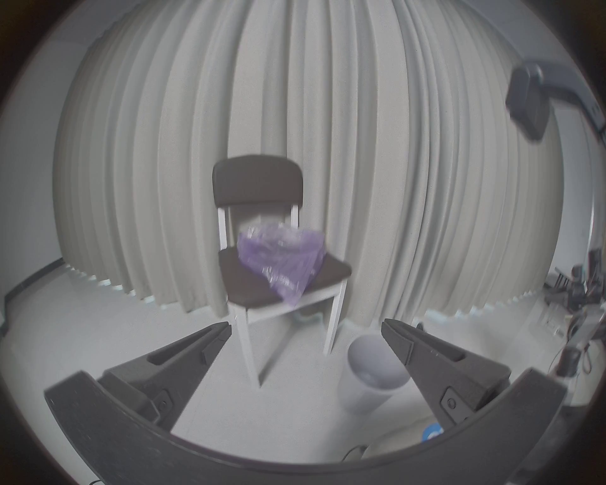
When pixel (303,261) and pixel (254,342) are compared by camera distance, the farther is pixel (254,342).
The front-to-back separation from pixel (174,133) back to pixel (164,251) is 17.6cm.
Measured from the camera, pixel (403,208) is 64.5cm away.
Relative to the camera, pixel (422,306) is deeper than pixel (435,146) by 36.7cm.
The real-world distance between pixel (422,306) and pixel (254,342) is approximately 98.4cm.
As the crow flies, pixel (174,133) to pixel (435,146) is 107.4cm.
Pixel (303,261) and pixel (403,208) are 52.9cm apart.
